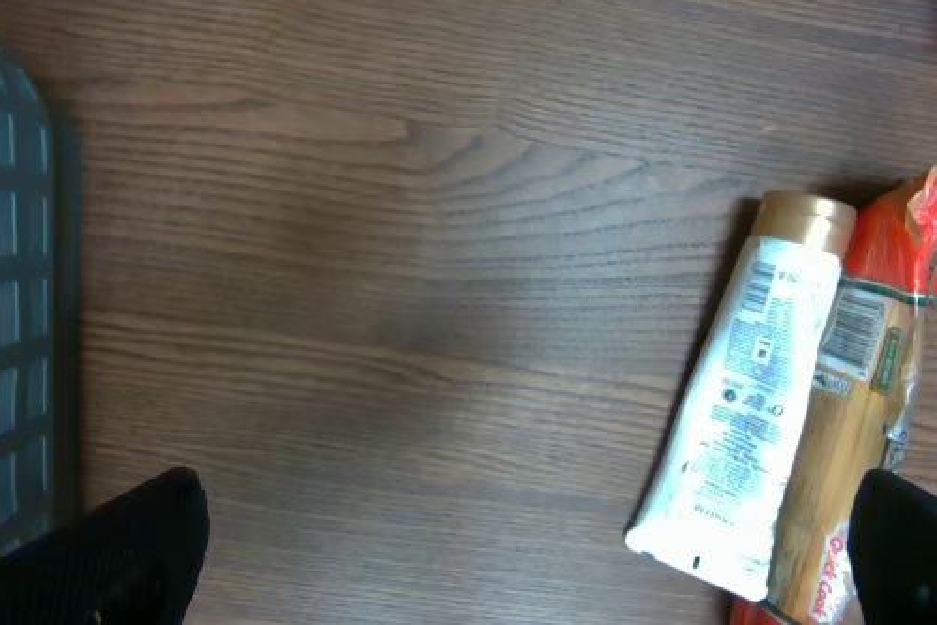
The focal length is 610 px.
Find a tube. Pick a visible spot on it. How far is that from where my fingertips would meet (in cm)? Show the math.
Where the fingertips would meet: pixel (513, 505), depth: about 9.5 cm
Tube: pixel (701, 528), depth: about 32.9 cm
Ahead = object depth - fingertip depth = 32.9 - 9.5 = 23.4 cm
Right of the fingertips: about 9.9 cm
Down from the fingertips: about 9.5 cm
Straight-line distance = sqrt(ahead^2 + right^2 + down^2) = sqrt(23.4^2 + 9.9^2 + 9.5^2) = 27.1 cm
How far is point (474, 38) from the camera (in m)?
0.326
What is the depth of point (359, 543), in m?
0.338
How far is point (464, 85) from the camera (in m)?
0.327
